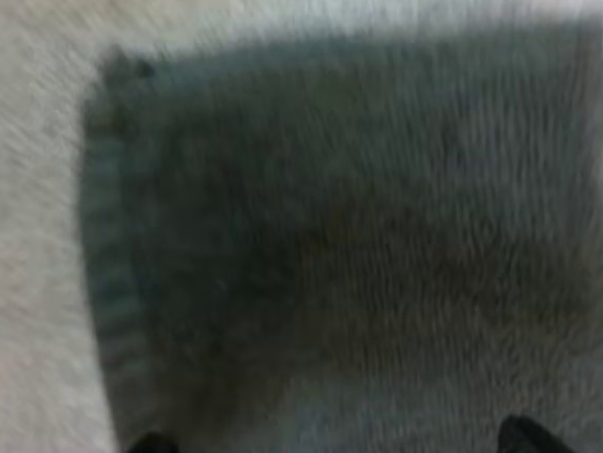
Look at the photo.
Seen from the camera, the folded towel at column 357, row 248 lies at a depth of 0.140m.
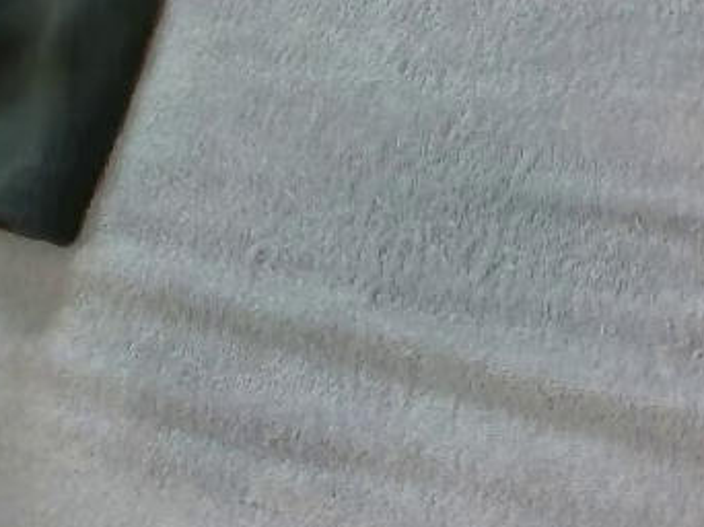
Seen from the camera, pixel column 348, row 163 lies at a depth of 0.490m.
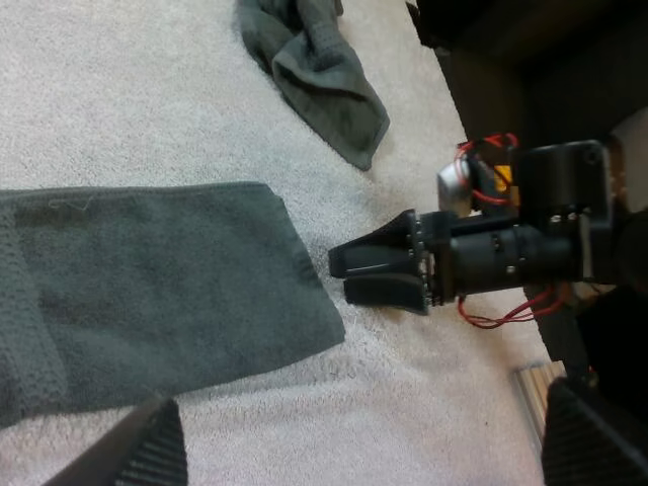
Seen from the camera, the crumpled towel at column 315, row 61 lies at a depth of 0.531m.
